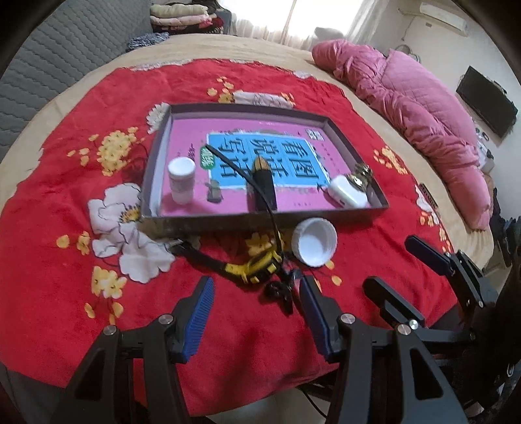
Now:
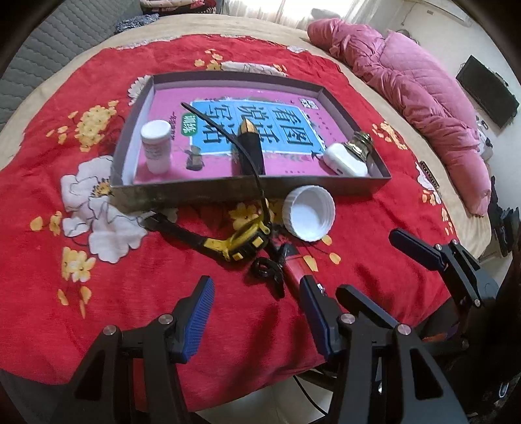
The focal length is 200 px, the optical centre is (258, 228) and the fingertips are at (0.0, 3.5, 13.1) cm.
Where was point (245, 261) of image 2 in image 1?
[260, 283]
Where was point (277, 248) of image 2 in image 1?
[287, 272]
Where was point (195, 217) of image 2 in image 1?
[215, 245]
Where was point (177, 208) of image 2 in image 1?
[200, 236]
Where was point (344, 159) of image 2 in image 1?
[346, 191]
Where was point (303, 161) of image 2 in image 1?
[309, 194]
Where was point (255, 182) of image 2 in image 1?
[268, 217]
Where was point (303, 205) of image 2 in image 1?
[310, 235]
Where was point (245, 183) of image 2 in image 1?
[260, 217]
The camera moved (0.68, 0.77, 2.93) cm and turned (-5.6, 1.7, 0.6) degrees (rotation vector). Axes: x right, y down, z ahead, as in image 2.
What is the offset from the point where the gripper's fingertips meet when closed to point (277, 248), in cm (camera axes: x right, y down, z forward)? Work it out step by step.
In image 1: (287, 272)
Lens distortion: small
With the camera's turn undone = (287, 272) rotated by (5.6, -1.7, -0.6) degrees = (281, 251)
Disparity in x = 281 − 277 = 4 px, too small to triangulate
Estimated depth ≈ 16.5 cm
Right of the camera = (x − centre x) × depth / focal length = (277 − 258) × 16.5 / 200 = 1.6 cm
Down from the camera = (y − centre y) × depth / focal length = (248 − 228) × 16.5 / 200 = 1.6 cm
From the fingertips = (right, down, depth) − fingertips = (1.6, 1.6, 16.5) − (0.0, 3.5, 13.1) = (1.6, -1.9, 3.4) cm
Between the fingers? no
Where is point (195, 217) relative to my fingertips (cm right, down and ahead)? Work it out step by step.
In image 1: (215, 245)
Lens distortion: too large to triangulate
Estimated depth ≈ 17.0 cm
Right of the camera ≈ -5.6 cm
Down from the camera ≈ -0.9 cm
From the fingertips = (right, down, depth) − fingertips = (-5.6, -0.9, 17.0) − (0.0, 3.5, 13.1) = (-5.6, -4.4, 3.9) cm
Between the fingers? no
